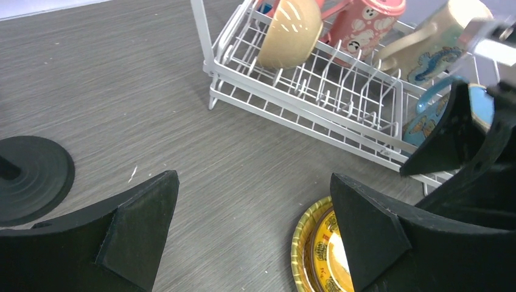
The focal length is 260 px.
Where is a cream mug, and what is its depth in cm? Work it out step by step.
Pixel: (421, 54)
Edge pixels: (421, 23), (451, 64)
Size in the image = √((451 - 421)² + (64 - 23)²) = 51 px
True size ≈ 7.8 cm
Depth = focal length × true size / size in the image = 260 × 7.8 / 51 = 39.8 cm
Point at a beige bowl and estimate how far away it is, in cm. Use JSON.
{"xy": [296, 24], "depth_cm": 31.2}
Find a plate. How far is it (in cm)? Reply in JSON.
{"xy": [330, 267], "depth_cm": 32.2}
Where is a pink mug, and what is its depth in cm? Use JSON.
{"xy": [366, 19], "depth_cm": 39.0}
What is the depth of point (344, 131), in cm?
37.4
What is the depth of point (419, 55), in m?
0.41
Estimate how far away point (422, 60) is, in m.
0.42
